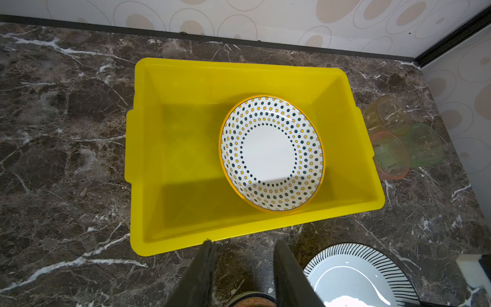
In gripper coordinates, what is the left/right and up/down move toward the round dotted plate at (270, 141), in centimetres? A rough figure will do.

right: 6 centimetres, down: 4 centimetres

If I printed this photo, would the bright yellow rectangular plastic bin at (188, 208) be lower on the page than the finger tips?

no

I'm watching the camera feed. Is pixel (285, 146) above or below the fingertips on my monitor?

above

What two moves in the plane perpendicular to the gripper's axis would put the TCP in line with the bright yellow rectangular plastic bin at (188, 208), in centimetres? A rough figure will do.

left: 9 centimetres, down: 12 centimetres

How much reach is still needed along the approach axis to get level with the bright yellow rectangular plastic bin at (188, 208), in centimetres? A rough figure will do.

approximately 16 centimetres

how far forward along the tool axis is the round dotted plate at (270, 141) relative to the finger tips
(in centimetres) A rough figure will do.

approximately 25 centimetres

